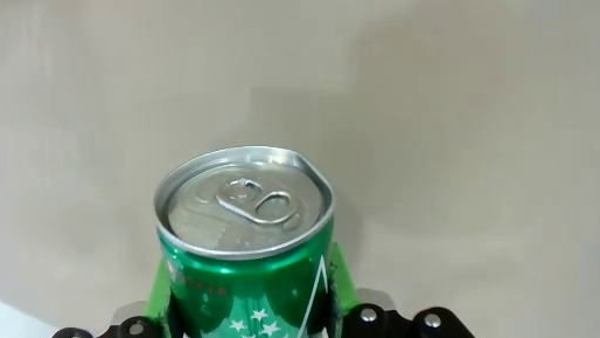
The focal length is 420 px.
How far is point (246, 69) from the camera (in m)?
0.171
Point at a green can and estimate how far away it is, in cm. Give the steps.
Location: (243, 213)
Edges: (171, 277), (326, 277)
Span in the image = 326 − 171 = 155 px
Physical span ≈ 4.5 cm
Distance from the camera = focal length × physical span / span in the image = 420 × 4.5 / 155 = 12.2 cm
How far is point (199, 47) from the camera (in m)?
0.173
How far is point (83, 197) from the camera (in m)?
0.249
